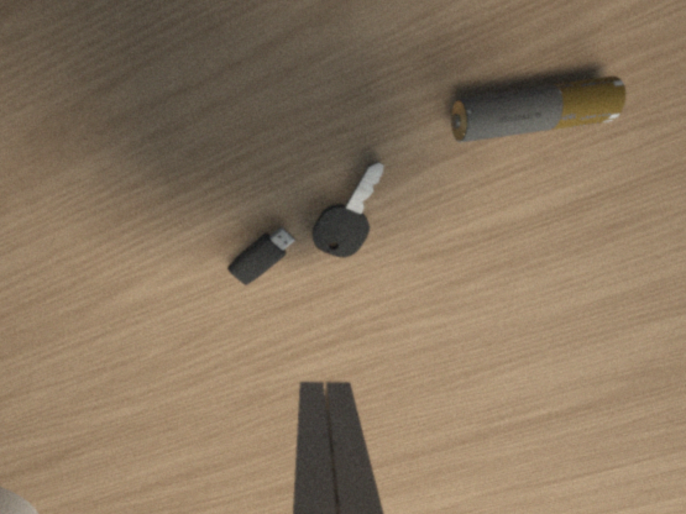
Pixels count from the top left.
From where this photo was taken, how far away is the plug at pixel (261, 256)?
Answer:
6.5 inches.
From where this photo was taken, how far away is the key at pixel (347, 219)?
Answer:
6.5 inches.
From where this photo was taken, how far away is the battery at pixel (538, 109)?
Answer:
5.7 inches.
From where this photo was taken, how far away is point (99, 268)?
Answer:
6.4 inches.
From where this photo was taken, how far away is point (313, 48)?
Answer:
5.3 inches.
